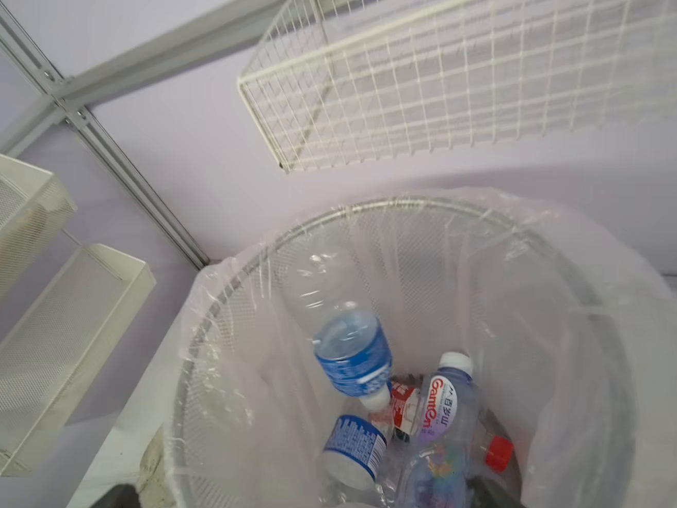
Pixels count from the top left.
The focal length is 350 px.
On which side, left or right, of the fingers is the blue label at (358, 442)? Right.
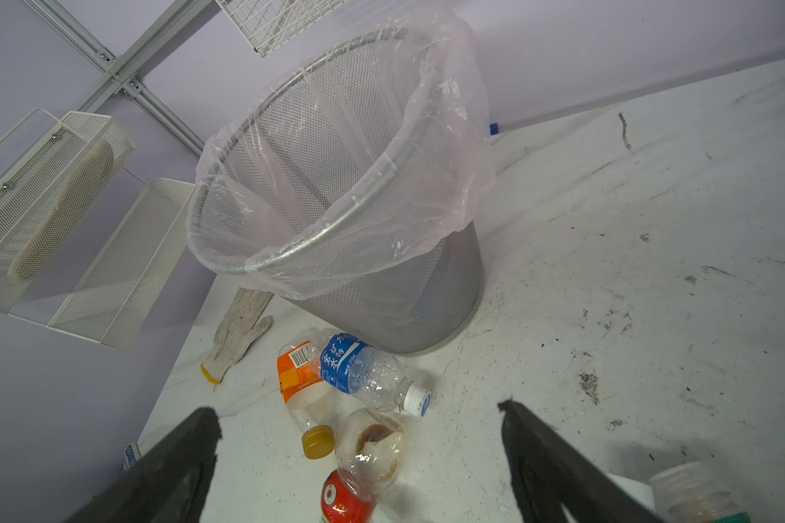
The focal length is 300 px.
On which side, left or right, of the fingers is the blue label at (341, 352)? Left.
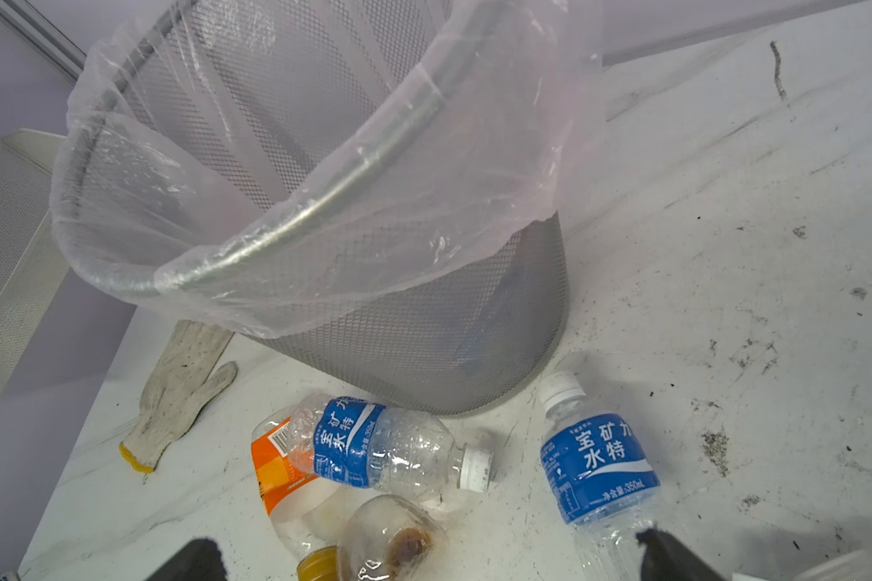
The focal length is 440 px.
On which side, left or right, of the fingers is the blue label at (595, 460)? Right.
